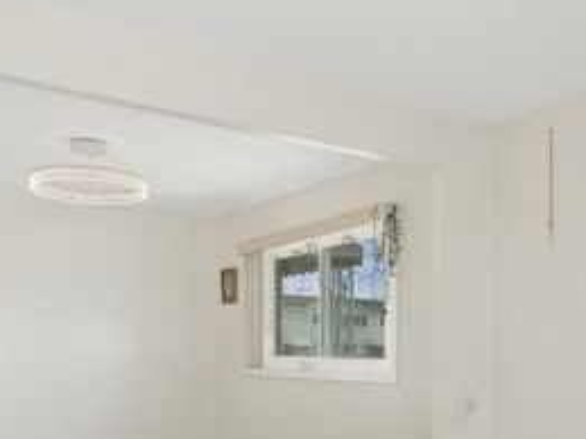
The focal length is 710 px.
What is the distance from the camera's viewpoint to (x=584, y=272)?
3.12m

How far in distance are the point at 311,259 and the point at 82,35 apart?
2887 mm

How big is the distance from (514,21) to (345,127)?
2.94 ft

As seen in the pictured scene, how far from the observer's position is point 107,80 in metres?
2.61

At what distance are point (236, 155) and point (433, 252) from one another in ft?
4.46

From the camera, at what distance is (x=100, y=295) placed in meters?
5.74

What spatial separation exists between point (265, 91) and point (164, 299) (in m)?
3.37

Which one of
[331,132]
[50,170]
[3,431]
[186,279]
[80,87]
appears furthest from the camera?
[186,279]

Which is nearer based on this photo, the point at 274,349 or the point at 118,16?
the point at 118,16

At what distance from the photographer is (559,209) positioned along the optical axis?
10.8ft

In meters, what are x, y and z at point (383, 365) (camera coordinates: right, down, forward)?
(0.57, 0.92, 4.34)

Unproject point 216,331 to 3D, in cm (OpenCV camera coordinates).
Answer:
(-65, 99, 615)

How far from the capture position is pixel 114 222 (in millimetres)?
5885

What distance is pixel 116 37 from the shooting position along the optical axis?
8.73 ft

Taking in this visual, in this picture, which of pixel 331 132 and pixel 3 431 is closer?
pixel 331 132

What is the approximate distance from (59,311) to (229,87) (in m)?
3.28

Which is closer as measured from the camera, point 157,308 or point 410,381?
point 410,381

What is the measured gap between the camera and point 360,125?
3.30 meters

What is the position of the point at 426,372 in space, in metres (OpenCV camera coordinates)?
(0.77, 0.88, 3.98)

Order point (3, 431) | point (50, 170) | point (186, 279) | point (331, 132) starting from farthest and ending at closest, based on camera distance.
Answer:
point (186, 279), point (3, 431), point (50, 170), point (331, 132)

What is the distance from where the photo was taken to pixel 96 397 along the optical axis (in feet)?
18.4

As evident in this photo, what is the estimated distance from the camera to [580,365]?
3077 millimetres

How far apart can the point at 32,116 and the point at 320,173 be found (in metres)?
1.79
